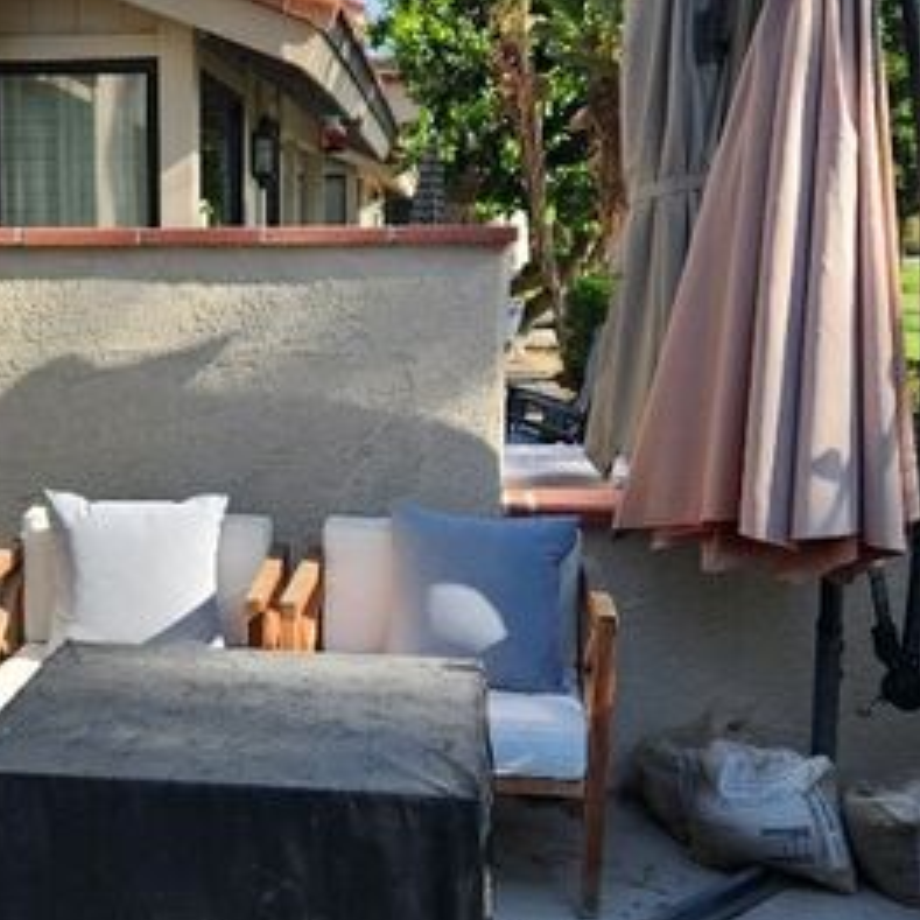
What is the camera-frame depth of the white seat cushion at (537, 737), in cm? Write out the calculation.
Opposite edges: (489, 737), (587, 737)
Actual span across the line of sight ≈ 27.0 cm
Span in pixels = 587 - 489 = 98 px
Focal length ≈ 1580 px
Depth = focal length · actual span / span in pixels = 1580 · 27.0 / 98 = 435.3 cm
